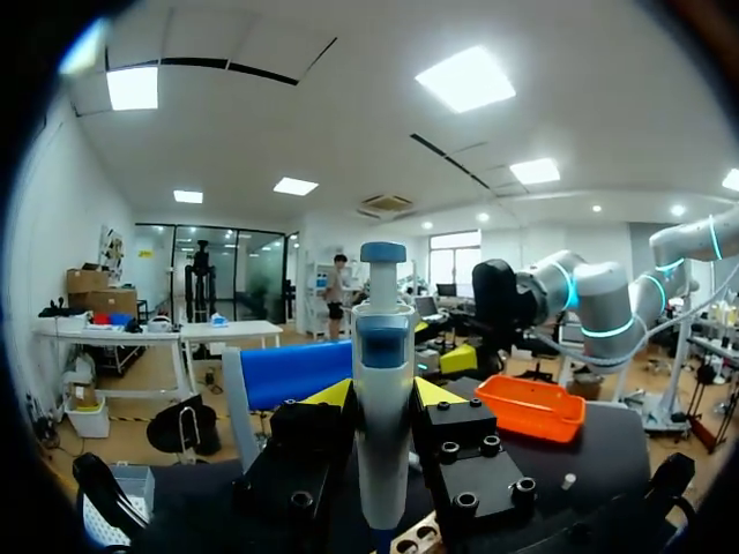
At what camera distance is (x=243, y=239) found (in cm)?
504.9

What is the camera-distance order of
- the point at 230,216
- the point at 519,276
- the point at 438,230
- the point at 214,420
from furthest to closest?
the point at 438,230 → the point at 230,216 → the point at 214,420 → the point at 519,276

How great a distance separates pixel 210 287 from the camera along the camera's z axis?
2510mm

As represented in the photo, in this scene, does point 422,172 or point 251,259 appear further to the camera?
point 251,259

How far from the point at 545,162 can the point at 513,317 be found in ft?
9.885

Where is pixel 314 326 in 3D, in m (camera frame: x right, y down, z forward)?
(-1.279, 0.712, 4.549)

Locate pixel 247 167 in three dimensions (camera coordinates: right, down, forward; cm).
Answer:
(-181.1, -164.1, 266.6)

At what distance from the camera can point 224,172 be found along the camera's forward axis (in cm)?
266.5

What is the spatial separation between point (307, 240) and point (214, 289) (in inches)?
96.35

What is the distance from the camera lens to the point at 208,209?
407.2cm

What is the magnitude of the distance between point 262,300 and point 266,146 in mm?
4067

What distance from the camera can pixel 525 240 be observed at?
4641 millimetres

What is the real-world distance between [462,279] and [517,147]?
4.124 metres

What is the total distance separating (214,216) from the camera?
4.489m

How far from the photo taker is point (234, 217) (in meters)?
4.861

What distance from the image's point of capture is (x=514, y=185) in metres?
3.064

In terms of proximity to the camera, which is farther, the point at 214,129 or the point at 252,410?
the point at 214,129

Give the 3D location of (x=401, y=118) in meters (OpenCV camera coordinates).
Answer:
(0.183, -1.588, 1.874)

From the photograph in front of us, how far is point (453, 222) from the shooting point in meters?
5.130

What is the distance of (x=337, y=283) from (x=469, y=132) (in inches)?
129.65

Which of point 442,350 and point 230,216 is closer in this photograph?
point 442,350

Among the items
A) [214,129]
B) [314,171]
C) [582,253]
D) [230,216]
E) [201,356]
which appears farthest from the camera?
[230,216]

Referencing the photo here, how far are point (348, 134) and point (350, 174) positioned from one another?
38.95 inches
